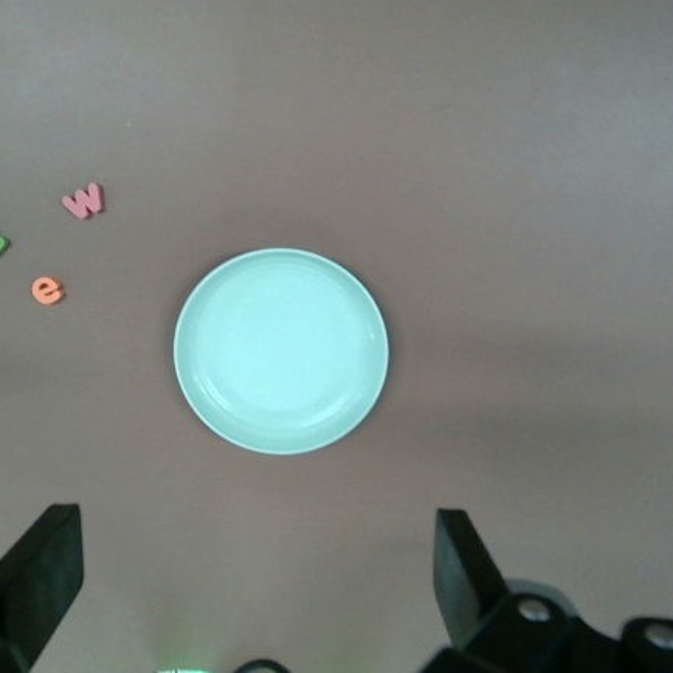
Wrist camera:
- Is the arm lined up on the green plate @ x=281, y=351, give or take 5 cm? Return a boolean.
= True
- I'd like the distance from the camera to the green plate. In cm, please. Leave out the unit.
= 57.3
